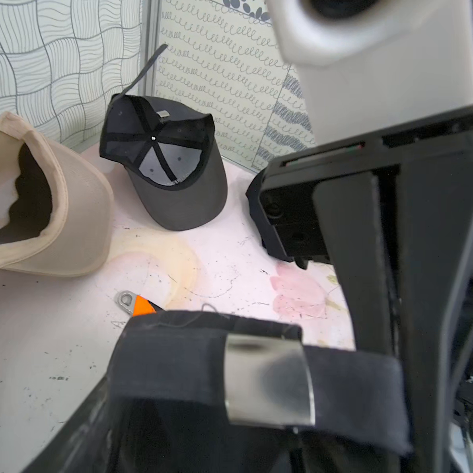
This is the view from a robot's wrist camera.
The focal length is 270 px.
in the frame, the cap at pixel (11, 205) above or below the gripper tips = above
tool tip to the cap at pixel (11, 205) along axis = 12.5in
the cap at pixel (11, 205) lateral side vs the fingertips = left
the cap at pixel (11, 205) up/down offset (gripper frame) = down 2.7in
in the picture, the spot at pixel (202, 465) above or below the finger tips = below
